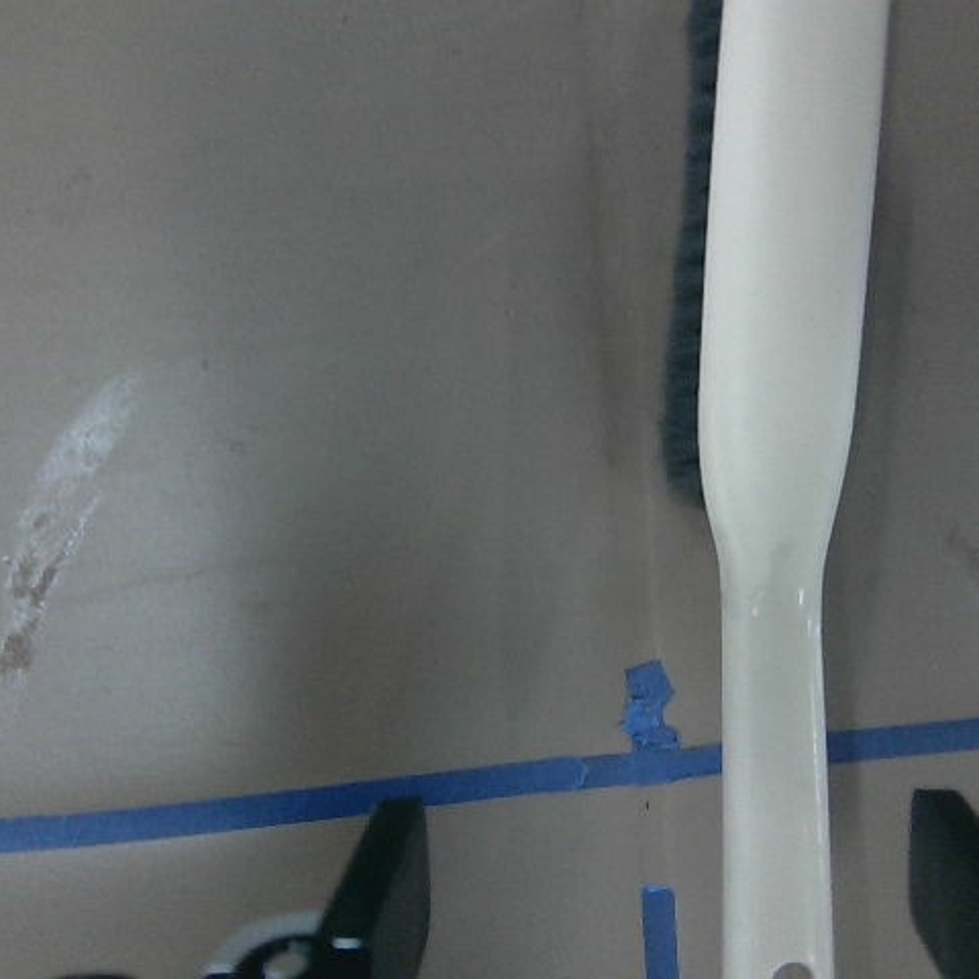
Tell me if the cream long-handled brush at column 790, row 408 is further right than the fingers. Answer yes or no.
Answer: Yes
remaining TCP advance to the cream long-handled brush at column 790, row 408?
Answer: I'd say 63 mm.
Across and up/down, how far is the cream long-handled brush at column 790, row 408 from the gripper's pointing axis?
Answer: Go 32 mm right and 70 mm up.
